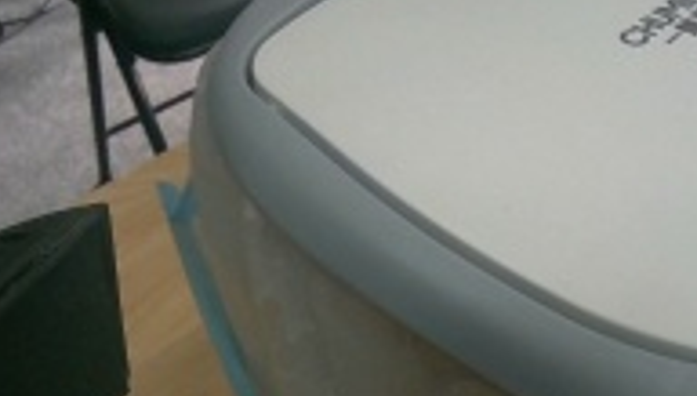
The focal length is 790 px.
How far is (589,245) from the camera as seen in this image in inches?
4.97

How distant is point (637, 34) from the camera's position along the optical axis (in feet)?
0.553

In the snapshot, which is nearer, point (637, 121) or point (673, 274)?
point (673, 274)

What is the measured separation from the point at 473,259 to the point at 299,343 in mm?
49

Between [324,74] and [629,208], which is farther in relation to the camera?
[324,74]

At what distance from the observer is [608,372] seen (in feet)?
0.366

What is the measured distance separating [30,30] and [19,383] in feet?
7.014

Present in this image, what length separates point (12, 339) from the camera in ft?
0.234

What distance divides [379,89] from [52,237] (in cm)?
9.4

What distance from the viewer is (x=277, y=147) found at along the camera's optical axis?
15.7cm

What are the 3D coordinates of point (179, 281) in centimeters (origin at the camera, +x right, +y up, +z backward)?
(-10.0, -5.0, -48.3)

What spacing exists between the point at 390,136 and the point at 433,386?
0.157 feet

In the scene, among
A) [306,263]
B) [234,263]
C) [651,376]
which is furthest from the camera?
[234,263]

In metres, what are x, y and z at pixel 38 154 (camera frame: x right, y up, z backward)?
(-0.620, 0.087, -1.654)

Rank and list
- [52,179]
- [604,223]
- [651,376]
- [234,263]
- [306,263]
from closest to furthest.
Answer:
[651,376], [604,223], [306,263], [234,263], [52,179]

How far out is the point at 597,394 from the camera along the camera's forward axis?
11.1 centimetres

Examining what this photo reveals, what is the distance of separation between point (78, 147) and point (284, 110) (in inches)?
62.33

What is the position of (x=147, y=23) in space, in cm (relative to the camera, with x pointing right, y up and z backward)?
(-26.5, 23.2, -108.6)

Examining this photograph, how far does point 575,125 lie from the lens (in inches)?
5.84

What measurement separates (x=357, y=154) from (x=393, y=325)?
1.31 inches

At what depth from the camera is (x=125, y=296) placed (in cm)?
47.8

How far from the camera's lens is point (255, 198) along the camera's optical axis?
156mm

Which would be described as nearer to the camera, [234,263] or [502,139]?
[502,139]
